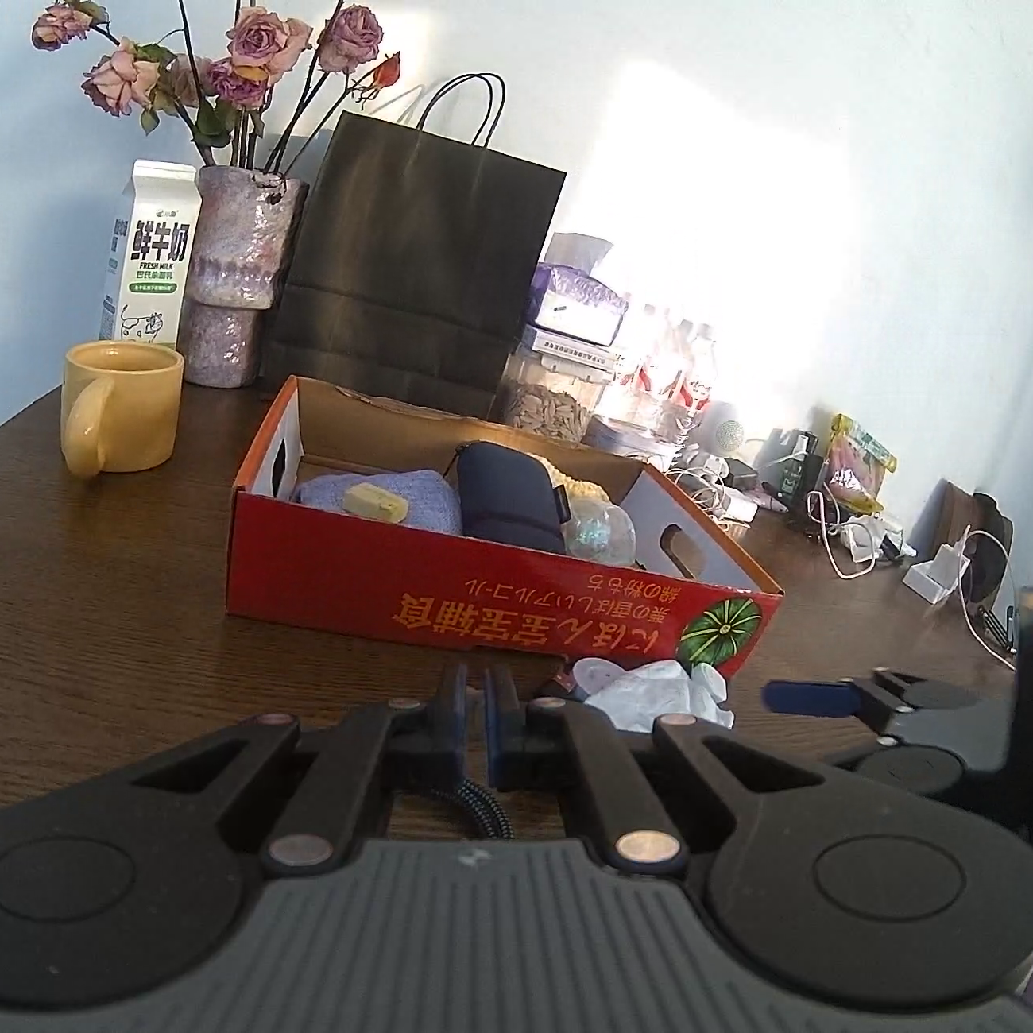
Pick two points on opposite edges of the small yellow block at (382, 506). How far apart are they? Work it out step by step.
Physical size ≈ 3.7 cm
Endpoints: (345, 493), (408, 515)
Apparent size = √((408 - 345)² + (515 - 493)²) = 67 px
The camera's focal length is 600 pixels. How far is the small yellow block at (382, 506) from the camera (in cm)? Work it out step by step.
Distance from the camera = focal length × physical size / apparent size = 600 × 3.7 / 67 = 33.1 cm
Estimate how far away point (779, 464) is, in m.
0.891
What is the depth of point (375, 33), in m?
0.398
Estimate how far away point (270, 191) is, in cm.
50.6
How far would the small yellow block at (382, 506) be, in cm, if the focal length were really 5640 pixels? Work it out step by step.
Distance from the camera = focal length × physical size / apparent size = 5640 × 3.7 / 67 = 311.5 cm
